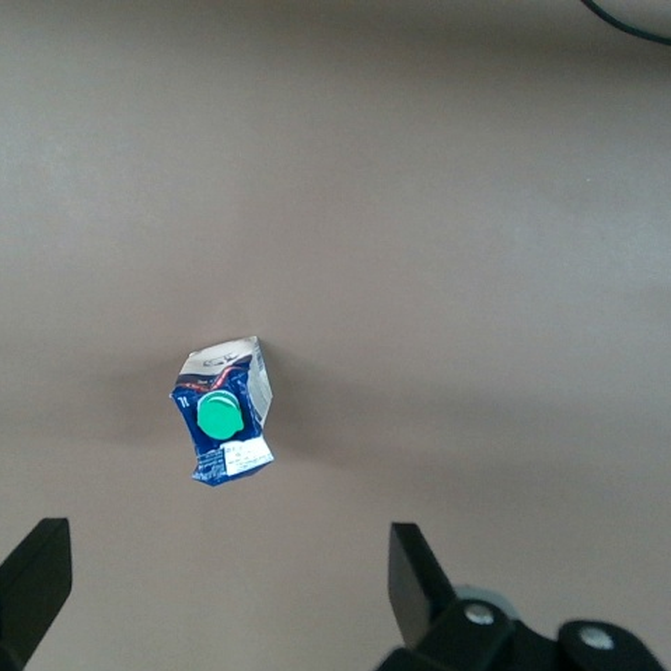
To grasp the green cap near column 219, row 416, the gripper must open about 3.2 cm.
